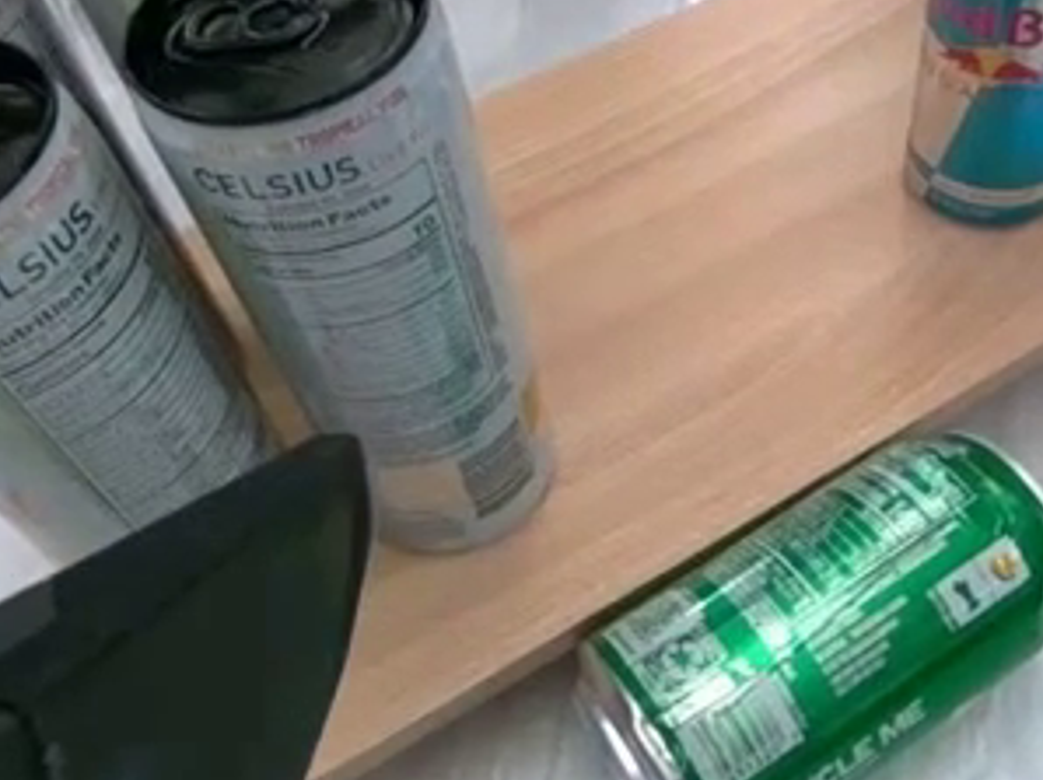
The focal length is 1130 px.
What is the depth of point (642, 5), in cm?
52.0
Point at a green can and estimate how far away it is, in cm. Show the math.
Position in the image: (834, 648)
Edges: (747, 529), (905, 742)
Span in pixels = √((905 - 747)² + (742 - 529)²) = 265 px
Real span ≈ 6.2 cm
Distance = focal length × real span / span in pixels = 1130 × 6.2 / 265 = 26.4 cm
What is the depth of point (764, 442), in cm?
31.7
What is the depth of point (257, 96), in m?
0.189
